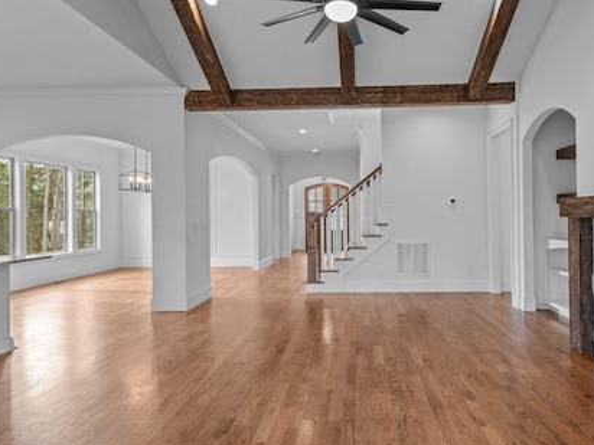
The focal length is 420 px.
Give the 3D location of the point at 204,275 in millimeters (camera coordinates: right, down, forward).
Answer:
(-1347, 794, 6592)

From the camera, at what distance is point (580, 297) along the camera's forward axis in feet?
11.6

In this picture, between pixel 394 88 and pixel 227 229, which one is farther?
pixel 227 229

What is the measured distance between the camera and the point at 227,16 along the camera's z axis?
484 centimetres

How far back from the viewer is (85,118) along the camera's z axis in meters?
5.93

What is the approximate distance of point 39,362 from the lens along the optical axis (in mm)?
4040

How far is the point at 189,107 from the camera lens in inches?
228

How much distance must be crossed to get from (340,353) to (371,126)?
198 inches

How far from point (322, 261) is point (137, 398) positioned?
4.74 meters

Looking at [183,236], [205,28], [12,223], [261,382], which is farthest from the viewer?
[12,223]

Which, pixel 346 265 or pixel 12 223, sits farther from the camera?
pixel 12 223

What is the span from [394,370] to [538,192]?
10.9 feet

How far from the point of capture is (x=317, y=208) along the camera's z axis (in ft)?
46.7

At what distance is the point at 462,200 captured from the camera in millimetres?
6409

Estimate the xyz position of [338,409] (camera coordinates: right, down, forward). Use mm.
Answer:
(277, 1197, 2719)

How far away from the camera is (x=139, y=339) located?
4.64 m

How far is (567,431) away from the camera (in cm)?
226

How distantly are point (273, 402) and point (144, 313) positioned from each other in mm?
3503

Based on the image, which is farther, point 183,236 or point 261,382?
point 183,236

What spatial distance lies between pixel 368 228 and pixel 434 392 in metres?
4.36

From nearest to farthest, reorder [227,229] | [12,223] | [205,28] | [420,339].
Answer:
[420,339]
[205,28]
[12,223]
[227,229]

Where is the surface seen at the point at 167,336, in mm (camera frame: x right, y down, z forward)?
(-1323, 1195, 4694)

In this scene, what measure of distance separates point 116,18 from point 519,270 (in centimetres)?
539
